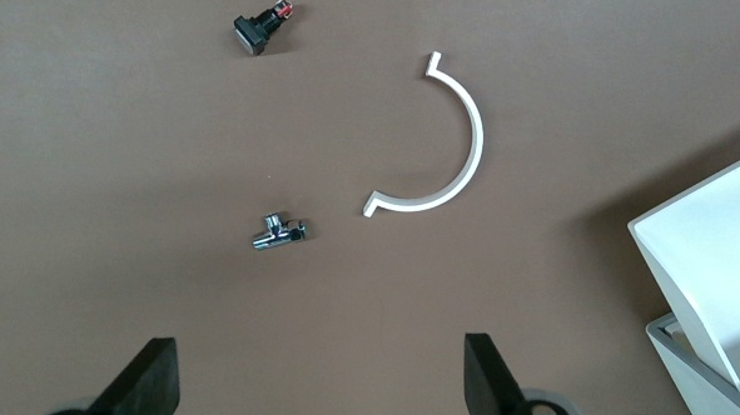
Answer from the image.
The sideways correction needed to align the end effector with the white curved strip at (377,200) is 0.035m right.
Projected onto the approach axis, the distance from the fingertips to the white curved strip at (377,200) comes to 0.372m.
